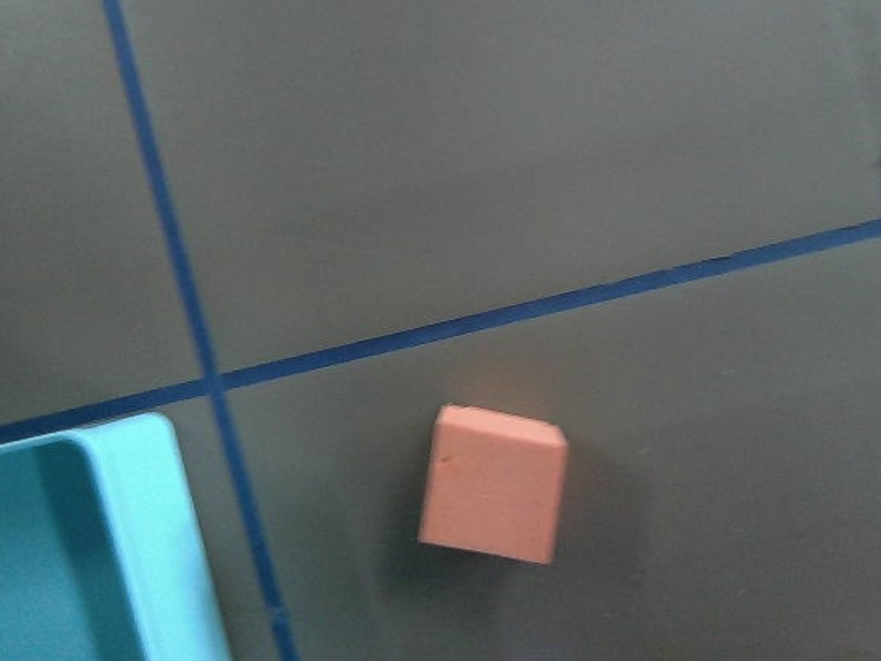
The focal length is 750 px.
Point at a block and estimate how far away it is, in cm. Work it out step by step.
Location: (497, 463)
Edges: (485, 551), (505, 414)
Size in pixels = √((505 - 485)² + (551 - 414)²) = 138 px
Physical size ≈ 7.2 cm
Distance from the camera = focal length × physical size / size in pixels = 750 × 7.2 / 138 = 39.1 cm
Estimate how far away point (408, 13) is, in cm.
43.1
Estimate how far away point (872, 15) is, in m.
0.426
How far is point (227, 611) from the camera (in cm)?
43.1
